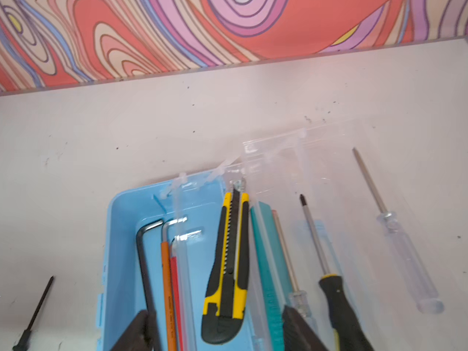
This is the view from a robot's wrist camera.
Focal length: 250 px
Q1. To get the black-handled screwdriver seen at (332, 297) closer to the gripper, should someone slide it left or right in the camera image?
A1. left

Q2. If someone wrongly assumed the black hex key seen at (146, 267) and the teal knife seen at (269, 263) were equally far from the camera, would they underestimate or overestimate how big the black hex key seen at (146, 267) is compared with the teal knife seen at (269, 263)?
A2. underestimate

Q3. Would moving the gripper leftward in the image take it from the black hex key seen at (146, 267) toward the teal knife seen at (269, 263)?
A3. no

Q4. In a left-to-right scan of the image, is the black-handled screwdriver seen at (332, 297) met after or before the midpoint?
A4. after

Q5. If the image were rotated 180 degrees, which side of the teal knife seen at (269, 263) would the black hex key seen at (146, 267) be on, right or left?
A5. right

